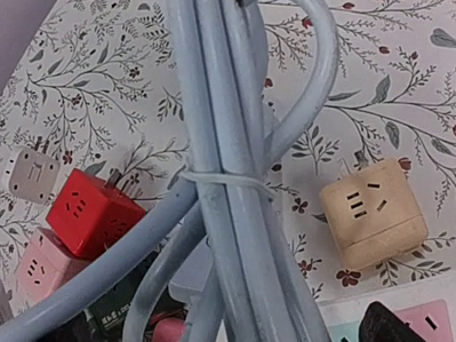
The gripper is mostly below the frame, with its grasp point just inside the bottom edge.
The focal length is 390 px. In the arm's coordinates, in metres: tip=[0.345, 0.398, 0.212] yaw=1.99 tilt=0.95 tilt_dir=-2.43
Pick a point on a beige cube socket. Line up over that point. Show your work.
Beige cube socket: at (372, 209)
Spot straight below the gripper: (327, 310)
Gap right in the picture: about 0.041 m
Gap up in the picture: about 0.060 m
Picture right, in the arm's axes = (cos(yaw), sin(yaw)) = (cos(1.99), sin(1.99)) = (-0.407, 0.913)
Picture up, in the arm's axes = (-sin(yaw), cos(yaw)) = (-0.913, -0.407)
Move = gap right * picture right + gap up * picture up = 0.041 * (-0.407, 0.913) + 0.060 * (-0.913, -0.407) = (-0.071, 0.013) m
Target = tip + move = (0.345, 0.398) + (-0.071, 0.013) = (0.274, 0.411) m
Distance to move = sqrt((-0.071)^2 + 0.013^2) = 0.072 m
Lined up to begin with (within 0.02 m)? 0.072 >= 0.02, so no
